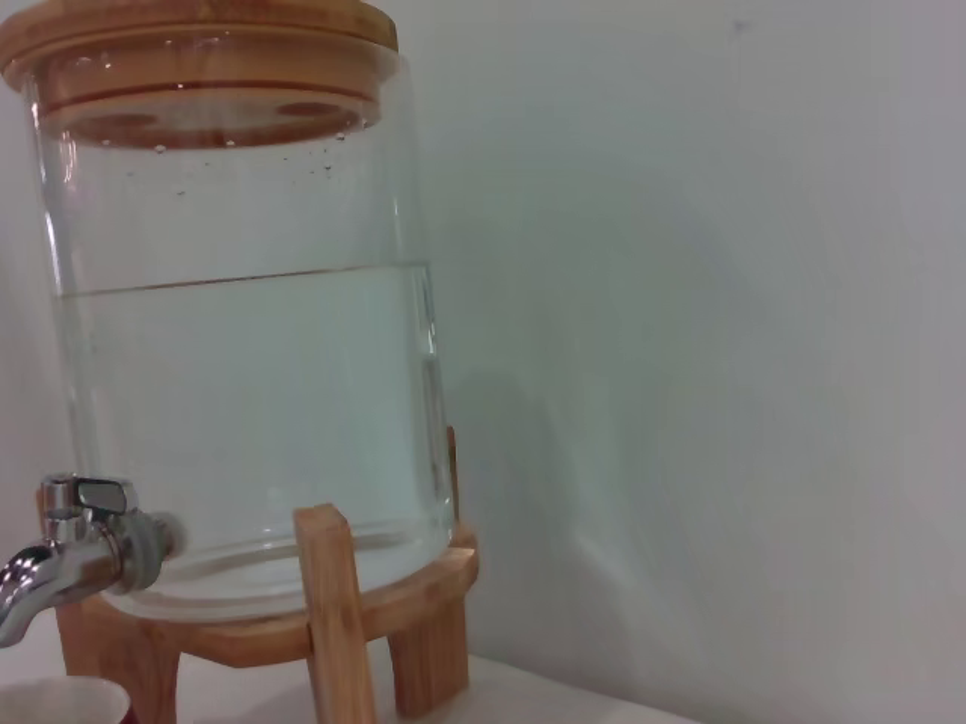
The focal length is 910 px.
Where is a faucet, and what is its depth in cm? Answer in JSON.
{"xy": [101, 543], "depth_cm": 32.6}
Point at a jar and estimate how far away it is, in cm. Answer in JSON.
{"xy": [243, 293], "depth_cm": 32.6}
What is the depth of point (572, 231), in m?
0.447
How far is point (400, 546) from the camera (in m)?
0.360
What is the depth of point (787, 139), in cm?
37.4
